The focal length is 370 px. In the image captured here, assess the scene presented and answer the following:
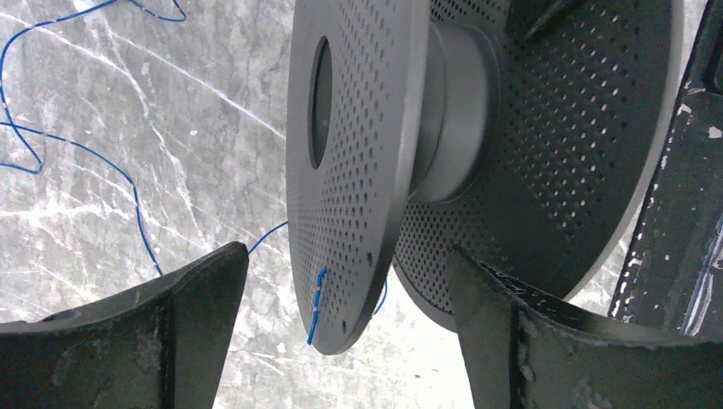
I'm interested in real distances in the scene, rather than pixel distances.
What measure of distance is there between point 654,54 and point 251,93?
237 mm

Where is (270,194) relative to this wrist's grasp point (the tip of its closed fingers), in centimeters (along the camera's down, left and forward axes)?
(-2.6, 6.1, 12.6)

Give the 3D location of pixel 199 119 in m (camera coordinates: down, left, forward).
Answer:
(-0.063, 0.116, 0.266)

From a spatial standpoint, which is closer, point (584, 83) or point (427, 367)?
point (584, 83)

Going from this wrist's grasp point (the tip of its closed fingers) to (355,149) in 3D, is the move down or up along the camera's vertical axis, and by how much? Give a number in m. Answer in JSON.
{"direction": "up", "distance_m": 0.032}

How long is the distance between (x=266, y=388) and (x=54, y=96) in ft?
0.883

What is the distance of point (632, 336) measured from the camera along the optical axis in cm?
6.0

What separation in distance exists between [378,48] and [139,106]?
0.249m

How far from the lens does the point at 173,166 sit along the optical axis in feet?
0.885

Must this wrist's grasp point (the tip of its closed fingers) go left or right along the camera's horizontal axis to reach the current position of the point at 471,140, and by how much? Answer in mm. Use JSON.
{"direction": "right", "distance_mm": 48}

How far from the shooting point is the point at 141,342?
7.8 cm

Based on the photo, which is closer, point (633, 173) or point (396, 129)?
point (396, 129)

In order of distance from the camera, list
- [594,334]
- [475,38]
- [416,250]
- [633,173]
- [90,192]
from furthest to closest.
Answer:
[90,192] > [416,250] > [475,38] > [633,173] > [594,334]

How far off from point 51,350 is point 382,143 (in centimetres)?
6.5

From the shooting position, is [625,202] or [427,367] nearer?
[625,202]

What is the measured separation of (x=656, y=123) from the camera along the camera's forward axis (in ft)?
0.277

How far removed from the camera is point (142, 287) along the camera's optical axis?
97 millimetres

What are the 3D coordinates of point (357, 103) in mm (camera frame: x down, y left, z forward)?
(-26, 1, 93)

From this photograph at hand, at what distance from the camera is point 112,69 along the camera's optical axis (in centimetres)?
25.9

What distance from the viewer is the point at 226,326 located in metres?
0.126

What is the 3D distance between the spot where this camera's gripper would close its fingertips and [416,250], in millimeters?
55

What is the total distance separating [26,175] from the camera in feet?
0.874

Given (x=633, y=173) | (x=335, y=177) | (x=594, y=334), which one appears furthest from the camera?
(x=335, y=177)

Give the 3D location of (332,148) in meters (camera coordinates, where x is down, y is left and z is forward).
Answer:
(-0.019, 0.009, 0.120)

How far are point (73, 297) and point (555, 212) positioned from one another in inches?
13.17

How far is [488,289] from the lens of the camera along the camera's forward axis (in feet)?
0.330

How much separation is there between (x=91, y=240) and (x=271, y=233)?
0.136 metres
